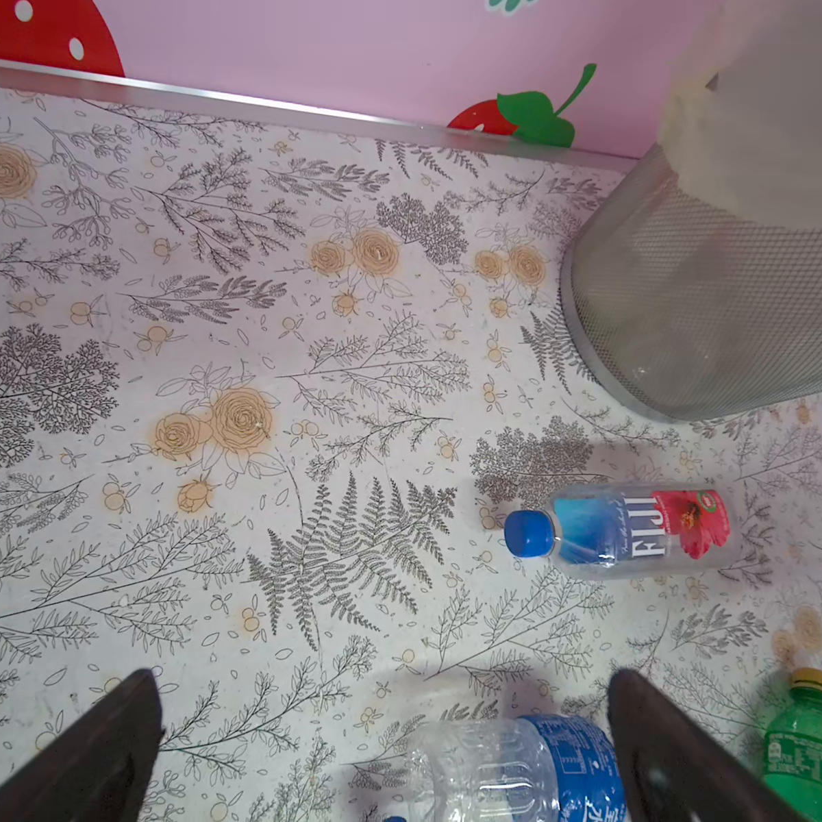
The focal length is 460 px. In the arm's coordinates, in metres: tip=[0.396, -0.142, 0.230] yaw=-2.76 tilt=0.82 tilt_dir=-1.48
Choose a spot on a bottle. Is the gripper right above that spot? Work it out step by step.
Bottle: pixel (816, 763)
Going straight down, the gripper lands at: (292, 618)
Error right in the image ≈ 0.387 m
Error up in the image ≈ -0.099 m
Image right, in the arm's axes = (cos(yaw), sin(yaw)) = (cos(-2.76), sin(-2.76)) = (-0.928, -0.372)
Image up, in the arm's axes = (-sin(yaw), cos(yaw)) = (0.372, -0.928)
Move = error right × image right + error up × image up = 0.387 × (-0.928, -0.372) + (-0.099) × (0.372, -0.928) = (-0.396, -0.052) m
Target = tip + move = (0.396, -0.142) + (-0.396, -0.052) = (0.000, -0.194) m
Distance to move = √((-0.396)² + (-0.052)²) = 0.399 m
Lined up (within 0.02 m)? 0.399 ≥ 0.02, so no
